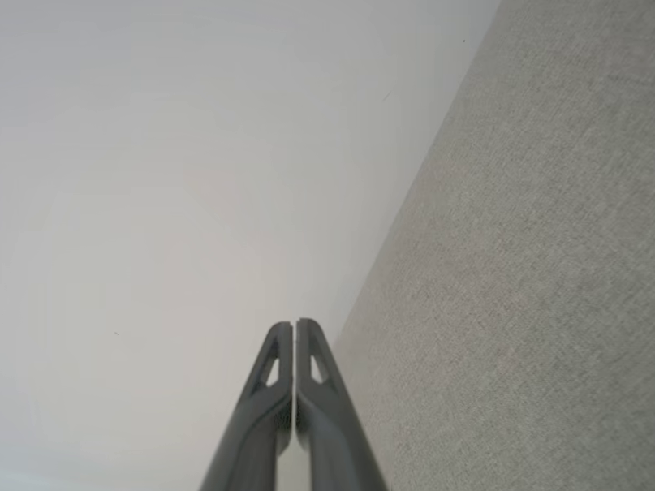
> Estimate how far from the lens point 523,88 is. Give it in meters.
0.266 meters, roughly.
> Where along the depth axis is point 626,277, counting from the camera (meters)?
0.167 meters.
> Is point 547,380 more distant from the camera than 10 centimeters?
Yes
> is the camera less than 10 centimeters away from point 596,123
No
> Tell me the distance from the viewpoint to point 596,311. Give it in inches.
Somewhere near 6.9 inches.
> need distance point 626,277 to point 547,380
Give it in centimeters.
~5.5 centimeters
